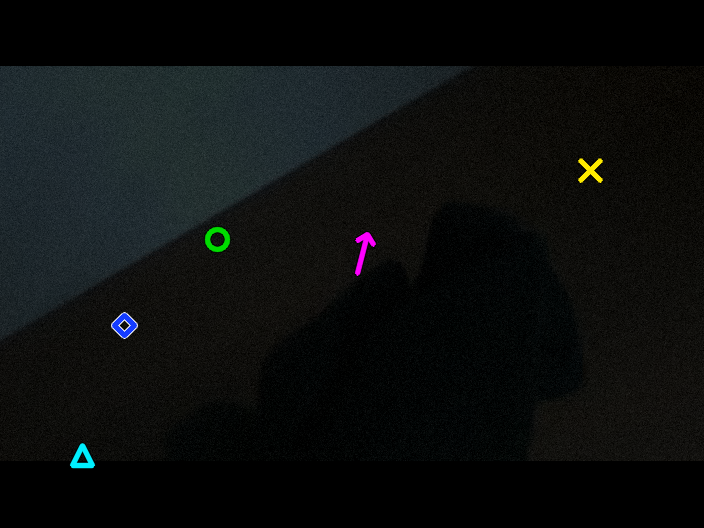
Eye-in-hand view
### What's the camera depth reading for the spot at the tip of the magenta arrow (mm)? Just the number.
689

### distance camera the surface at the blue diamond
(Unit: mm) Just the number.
723

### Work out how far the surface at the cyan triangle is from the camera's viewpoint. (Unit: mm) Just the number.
671

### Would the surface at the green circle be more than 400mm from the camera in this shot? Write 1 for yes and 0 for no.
1

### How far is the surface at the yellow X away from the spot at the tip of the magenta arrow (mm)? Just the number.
209

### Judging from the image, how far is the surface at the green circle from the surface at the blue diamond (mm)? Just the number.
129

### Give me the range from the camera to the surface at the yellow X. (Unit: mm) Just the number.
654

